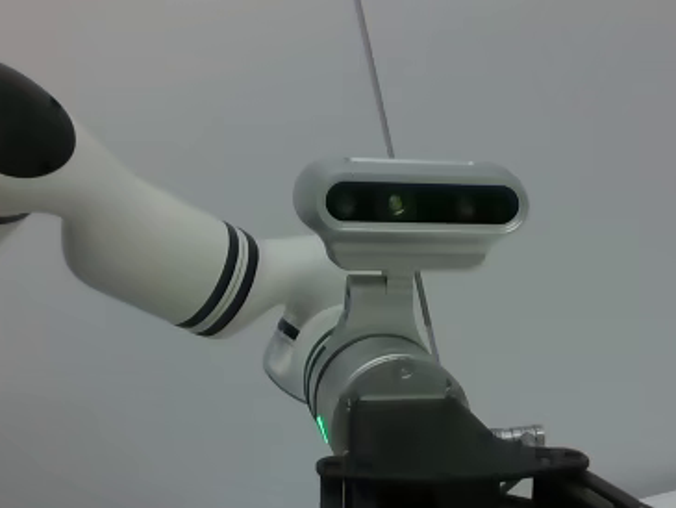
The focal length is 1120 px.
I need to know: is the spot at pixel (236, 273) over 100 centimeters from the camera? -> nope
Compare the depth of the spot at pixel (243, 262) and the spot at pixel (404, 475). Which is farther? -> The spot at pixel (243, 262) lies farther out.
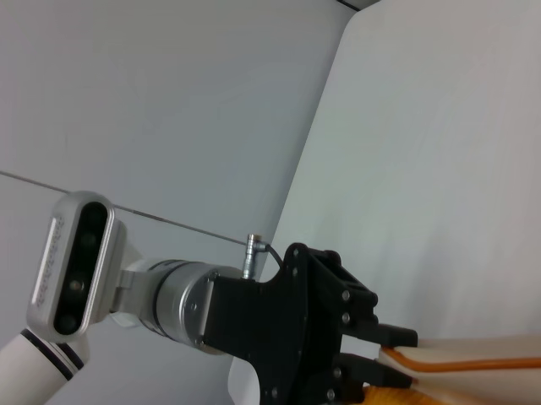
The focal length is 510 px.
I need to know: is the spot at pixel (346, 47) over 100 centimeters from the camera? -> nope
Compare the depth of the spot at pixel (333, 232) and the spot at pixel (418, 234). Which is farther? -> The spot at pixel (333, 232) lies farther out.
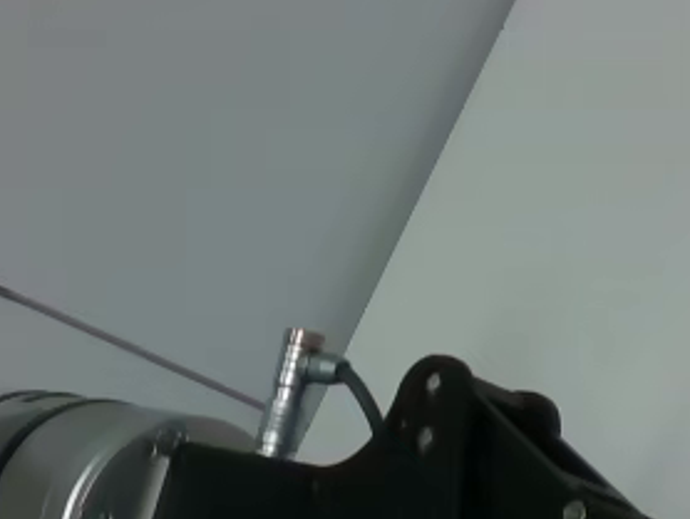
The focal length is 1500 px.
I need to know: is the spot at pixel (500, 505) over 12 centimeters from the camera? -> yep
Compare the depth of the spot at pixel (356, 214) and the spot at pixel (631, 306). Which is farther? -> The spot at pixel (356, 214) lies farther out.
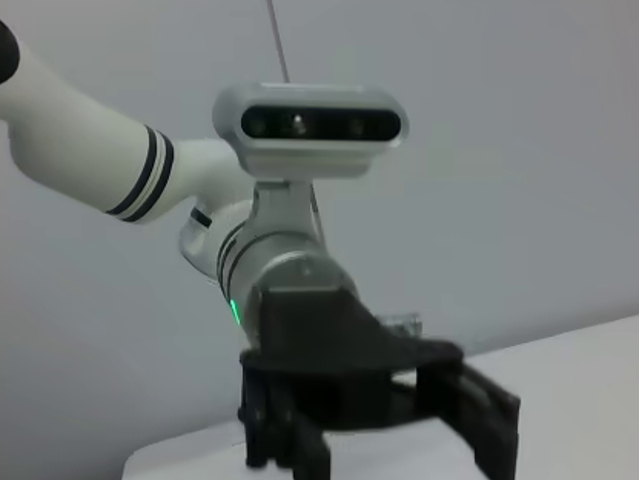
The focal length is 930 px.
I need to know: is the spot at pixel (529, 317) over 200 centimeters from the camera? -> nope
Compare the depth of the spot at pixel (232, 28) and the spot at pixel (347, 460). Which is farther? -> The spot at pixel (232, 28) lies farther out.
